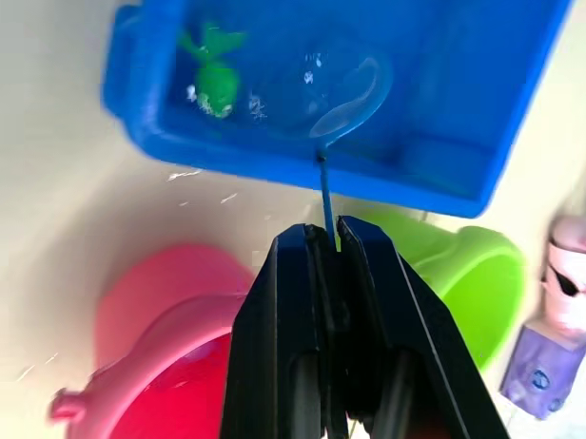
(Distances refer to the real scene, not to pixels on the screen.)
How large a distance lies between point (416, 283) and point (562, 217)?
0.48 meters

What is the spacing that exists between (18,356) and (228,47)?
0.632ft

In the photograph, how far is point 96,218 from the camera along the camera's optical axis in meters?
0.19

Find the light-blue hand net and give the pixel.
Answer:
[346,93]

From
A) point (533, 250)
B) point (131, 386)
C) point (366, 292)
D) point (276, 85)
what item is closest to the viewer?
point (366, 292)

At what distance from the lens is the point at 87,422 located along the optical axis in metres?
0.12

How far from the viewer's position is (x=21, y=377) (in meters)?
0.20

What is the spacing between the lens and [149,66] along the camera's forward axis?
11.0cm

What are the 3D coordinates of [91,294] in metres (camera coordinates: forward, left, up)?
(0.202, 0.109, -0.041)

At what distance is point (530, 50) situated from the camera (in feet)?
0.71

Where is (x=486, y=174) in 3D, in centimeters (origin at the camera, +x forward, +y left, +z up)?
(22.9, -12.1, 2.8)

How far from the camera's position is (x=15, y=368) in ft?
0.65

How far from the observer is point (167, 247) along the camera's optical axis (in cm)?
21.4

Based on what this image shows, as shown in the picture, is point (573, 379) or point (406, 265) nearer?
point (406, 265)

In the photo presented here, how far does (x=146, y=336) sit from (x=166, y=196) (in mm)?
88

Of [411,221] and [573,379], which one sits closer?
[411,221]

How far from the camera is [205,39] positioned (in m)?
0.17

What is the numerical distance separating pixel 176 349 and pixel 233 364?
79mm
